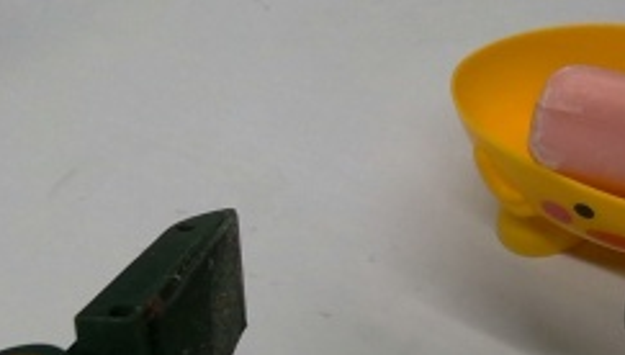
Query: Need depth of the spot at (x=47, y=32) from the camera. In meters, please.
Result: 0.391
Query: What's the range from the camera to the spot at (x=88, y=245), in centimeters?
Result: 25.1
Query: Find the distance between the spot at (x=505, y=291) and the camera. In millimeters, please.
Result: 183
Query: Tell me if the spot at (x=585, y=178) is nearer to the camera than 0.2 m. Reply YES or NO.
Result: YES
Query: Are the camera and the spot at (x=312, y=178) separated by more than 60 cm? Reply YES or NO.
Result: NO
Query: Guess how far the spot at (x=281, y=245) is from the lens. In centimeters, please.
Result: 22.3
